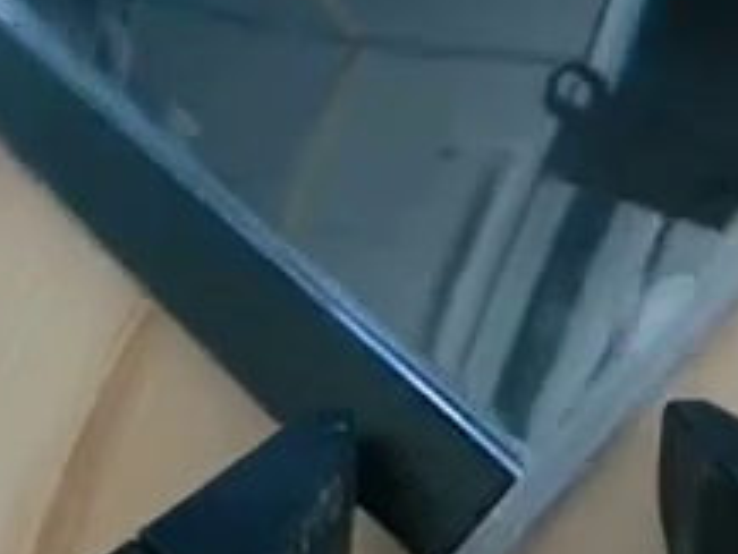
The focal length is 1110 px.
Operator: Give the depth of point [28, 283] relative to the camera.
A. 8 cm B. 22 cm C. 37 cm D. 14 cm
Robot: D. 14 cm
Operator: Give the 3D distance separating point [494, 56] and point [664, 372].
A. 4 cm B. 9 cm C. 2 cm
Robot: A. 4 cm
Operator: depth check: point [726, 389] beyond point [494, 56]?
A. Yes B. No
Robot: B. No
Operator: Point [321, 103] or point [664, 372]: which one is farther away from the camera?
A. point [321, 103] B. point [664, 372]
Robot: A. point [321, 103]
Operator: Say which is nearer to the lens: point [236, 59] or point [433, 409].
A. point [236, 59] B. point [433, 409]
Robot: B. point [433, 409]
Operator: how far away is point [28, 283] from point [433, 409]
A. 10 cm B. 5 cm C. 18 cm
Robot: B. 5 cm
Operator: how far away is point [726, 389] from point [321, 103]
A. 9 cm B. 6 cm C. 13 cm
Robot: B. 6 cm
